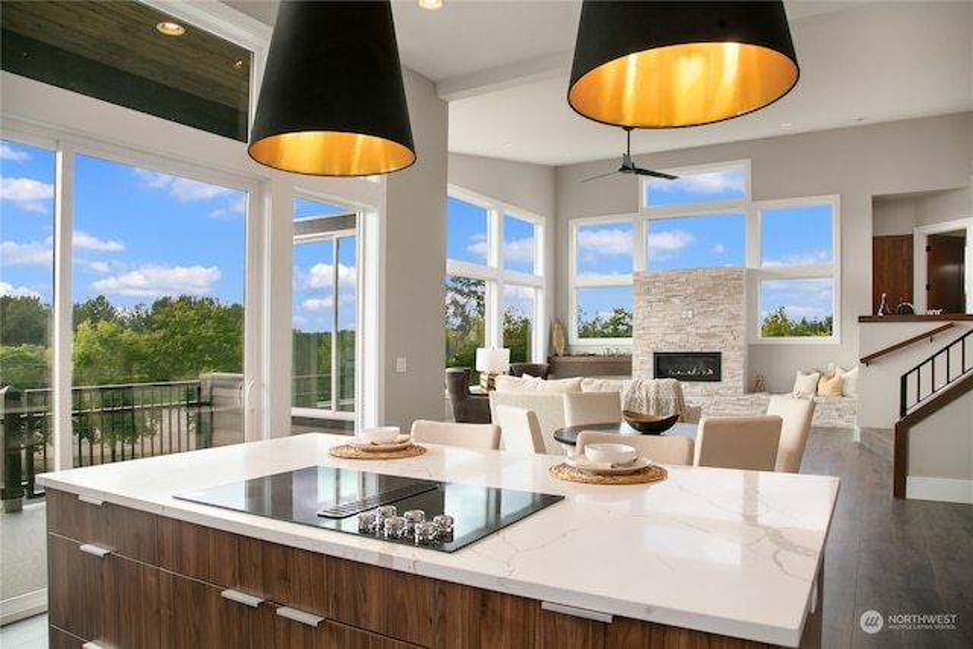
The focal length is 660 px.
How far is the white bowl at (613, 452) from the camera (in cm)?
196.7
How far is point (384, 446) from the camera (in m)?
2.358
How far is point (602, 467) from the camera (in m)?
1.932
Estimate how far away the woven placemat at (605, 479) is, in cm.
191.0
